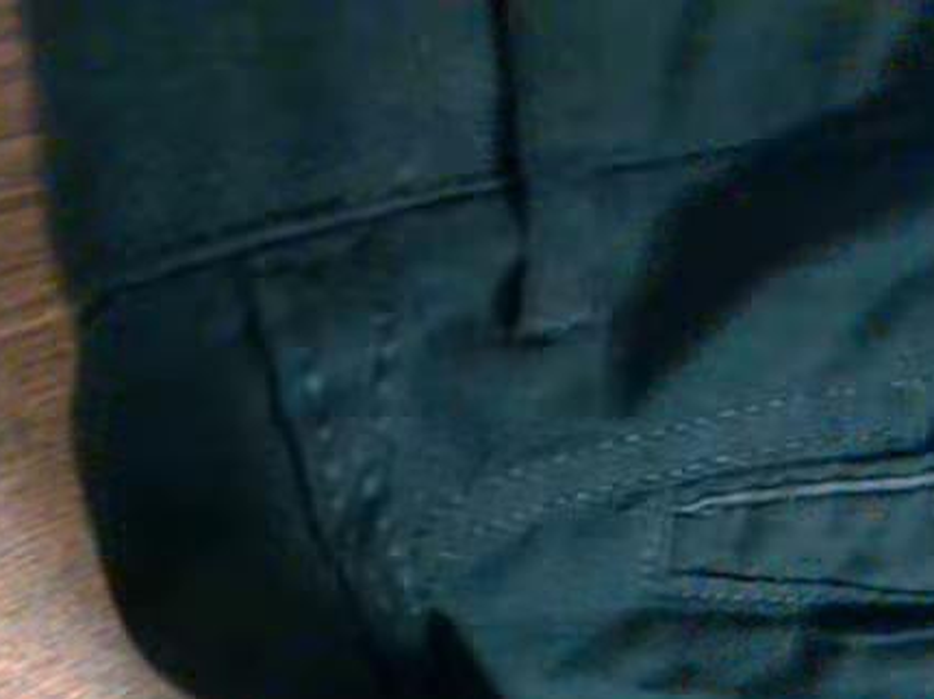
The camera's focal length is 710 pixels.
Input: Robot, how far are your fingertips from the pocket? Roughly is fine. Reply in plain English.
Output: The pocket is 12 cm away.
